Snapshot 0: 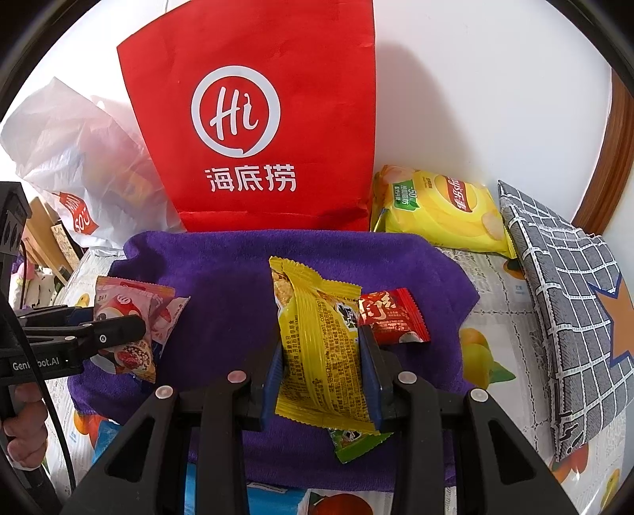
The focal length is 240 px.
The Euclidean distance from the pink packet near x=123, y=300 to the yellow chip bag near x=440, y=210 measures 30 centimetres.
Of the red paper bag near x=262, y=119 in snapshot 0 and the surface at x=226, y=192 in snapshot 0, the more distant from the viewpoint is the surface at x=226, y=192 in snapshot 0.
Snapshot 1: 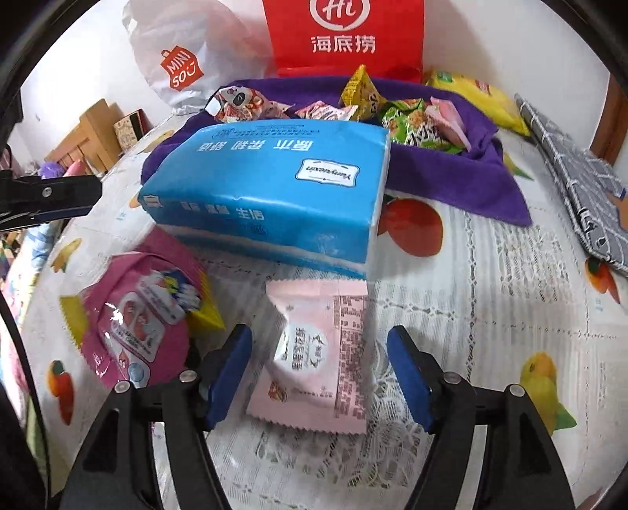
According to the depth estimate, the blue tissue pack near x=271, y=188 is 10 centimetres from the camera.
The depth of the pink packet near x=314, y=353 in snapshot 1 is 11 centimetres.
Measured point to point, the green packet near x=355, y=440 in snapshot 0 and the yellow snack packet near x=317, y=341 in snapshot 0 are 9 centimetres apart.
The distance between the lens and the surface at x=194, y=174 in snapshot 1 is 12 centimetres.
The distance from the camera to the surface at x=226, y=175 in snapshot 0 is 20 centimetres.
